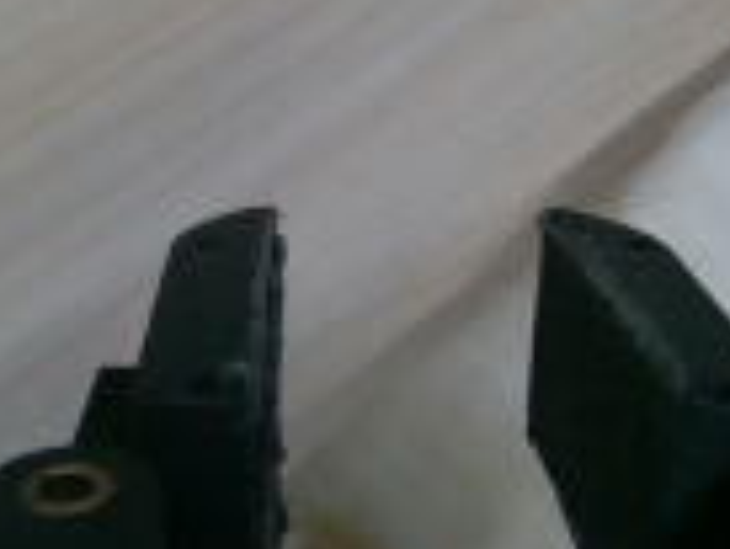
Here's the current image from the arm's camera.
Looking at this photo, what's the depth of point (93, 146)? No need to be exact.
Roughly 15 cm
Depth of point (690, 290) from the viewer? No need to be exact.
Roughly 9 cm
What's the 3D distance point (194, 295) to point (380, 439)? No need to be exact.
Roughly 6 cm
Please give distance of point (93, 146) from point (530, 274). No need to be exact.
Roughly 6 cm
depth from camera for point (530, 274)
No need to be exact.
Roughly 15 cm
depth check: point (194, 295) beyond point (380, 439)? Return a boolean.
False
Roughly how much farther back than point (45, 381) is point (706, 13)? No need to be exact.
Roughly 4 cm
